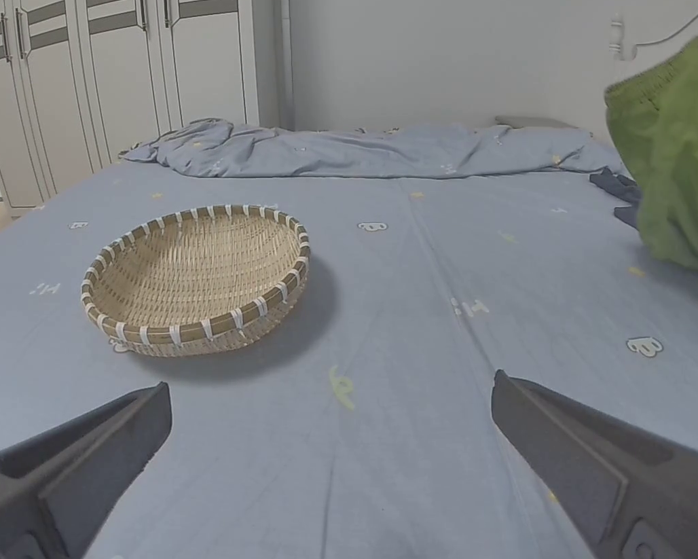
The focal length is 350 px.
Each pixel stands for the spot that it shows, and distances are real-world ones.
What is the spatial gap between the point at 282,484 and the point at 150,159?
1.08 m

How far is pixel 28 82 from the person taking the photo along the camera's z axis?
108.1 centimetres

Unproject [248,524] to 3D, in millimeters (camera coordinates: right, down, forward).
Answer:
(-70, 182, 230)

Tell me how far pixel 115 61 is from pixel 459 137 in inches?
54.80

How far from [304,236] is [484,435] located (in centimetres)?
28.9

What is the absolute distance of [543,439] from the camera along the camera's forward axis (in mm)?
77

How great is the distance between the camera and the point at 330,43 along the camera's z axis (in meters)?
1.53

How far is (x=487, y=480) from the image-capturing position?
261 millimetres

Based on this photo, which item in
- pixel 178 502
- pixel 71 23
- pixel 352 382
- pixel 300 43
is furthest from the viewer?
pixel 300 43

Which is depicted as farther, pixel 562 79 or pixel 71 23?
pixel 562 79

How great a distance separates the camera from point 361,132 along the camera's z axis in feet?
4.07

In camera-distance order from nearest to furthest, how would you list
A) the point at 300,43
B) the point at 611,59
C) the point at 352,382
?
the point at 352,382 < the point at 611,59 < the point at 300,43

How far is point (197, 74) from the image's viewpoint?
3.805 feet

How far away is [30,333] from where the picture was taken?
359 millimetres

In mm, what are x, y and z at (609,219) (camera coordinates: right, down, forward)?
(567, -108, 657)

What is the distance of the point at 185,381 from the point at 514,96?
6.853 feet

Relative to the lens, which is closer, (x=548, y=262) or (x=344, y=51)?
(x=548, y=262)

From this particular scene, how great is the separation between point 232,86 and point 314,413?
1.31 metres

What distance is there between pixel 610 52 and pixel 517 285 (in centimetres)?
149.3

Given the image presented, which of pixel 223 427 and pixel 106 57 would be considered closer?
pixel 223 427

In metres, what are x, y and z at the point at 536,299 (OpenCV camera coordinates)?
(0.252, 0.033, 0.450)

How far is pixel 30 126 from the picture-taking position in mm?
1203

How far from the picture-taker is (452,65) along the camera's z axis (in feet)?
5.28
